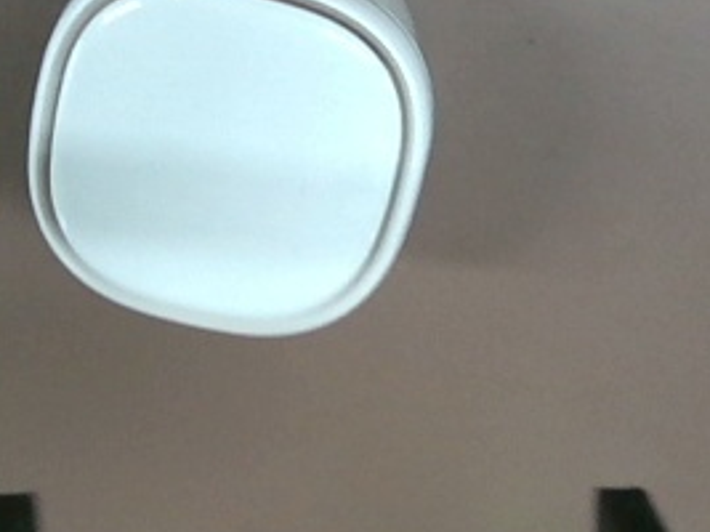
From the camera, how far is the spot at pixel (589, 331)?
51.6 centimeters
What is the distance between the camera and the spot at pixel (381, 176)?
33.5 centimeters
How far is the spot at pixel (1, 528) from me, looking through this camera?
13.8 centimeters
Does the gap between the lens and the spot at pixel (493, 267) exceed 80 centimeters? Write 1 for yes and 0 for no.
0
